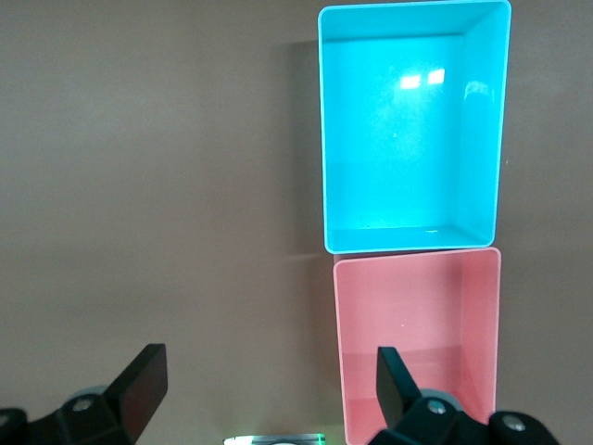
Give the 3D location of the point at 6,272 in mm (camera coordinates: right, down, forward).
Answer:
(-509, 84, 619)

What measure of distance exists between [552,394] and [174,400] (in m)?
0.712

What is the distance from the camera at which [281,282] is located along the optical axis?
24.52 inches

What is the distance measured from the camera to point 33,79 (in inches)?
21.79

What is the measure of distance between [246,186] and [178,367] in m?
0.360

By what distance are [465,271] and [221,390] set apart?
1.610 ft

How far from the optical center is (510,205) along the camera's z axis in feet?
1.948

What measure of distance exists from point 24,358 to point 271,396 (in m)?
0.461

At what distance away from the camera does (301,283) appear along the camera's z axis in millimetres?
623

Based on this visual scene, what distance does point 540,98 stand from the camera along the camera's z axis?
1.832 ft

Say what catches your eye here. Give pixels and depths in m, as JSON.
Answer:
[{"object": "blue bin", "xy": [408, 130], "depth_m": 0.570}]

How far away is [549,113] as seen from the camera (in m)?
0.563

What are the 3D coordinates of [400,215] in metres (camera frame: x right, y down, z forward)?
(0.170, -0.014, 0.599)

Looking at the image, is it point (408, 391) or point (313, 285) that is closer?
point (408, 391)

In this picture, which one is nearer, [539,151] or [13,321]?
[539,151]

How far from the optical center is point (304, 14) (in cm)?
53.4

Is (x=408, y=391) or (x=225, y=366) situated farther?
(x=225, y=366)

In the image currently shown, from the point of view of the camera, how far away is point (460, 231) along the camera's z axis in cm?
57.1
